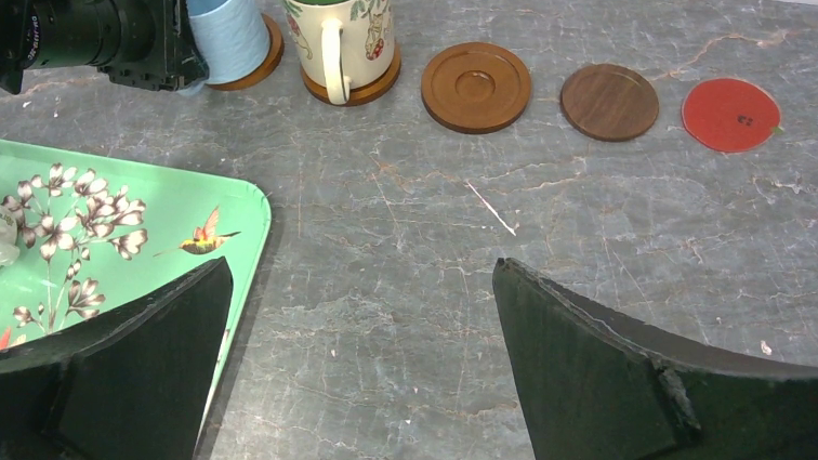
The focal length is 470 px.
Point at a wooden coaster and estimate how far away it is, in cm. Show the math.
Position in the image: (608, 100)
Endpoints: (561, 102), (659, 102)
Size in the image = 659 - 561 = 98 px
True size ≈ 9.1 cm
Depth = focal length * true size / size in the image = 470 * 9.1 / 98 = 43.6 cm
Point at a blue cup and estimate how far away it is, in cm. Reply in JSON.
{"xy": [225, 17], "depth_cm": 44.3}
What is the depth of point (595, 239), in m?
0.401
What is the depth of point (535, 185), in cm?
42.9
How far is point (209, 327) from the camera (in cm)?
12.9
